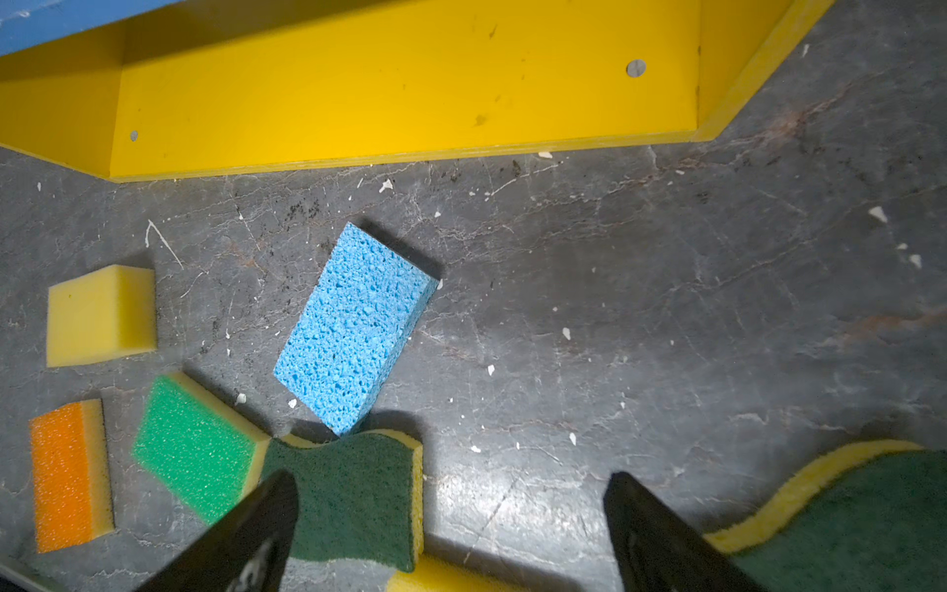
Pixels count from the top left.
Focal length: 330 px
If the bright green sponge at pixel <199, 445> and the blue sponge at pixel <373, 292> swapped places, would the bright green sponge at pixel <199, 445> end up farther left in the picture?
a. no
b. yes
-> a
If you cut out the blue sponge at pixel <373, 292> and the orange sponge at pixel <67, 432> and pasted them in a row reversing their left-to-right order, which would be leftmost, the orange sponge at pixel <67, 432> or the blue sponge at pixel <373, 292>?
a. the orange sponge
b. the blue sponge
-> b
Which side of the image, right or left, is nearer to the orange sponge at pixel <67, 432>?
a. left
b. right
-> a
